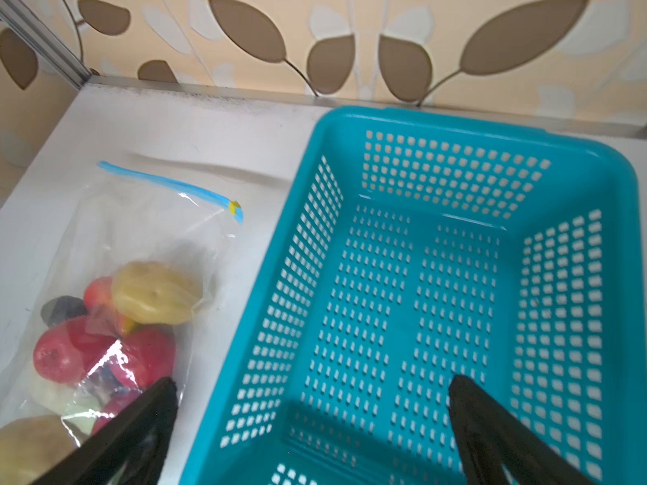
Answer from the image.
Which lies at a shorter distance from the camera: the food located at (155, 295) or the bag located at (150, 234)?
the food
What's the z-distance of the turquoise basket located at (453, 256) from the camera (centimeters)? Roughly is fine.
~31 cm
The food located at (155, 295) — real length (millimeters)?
~93 mm
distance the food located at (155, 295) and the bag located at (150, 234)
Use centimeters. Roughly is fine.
~13 cm
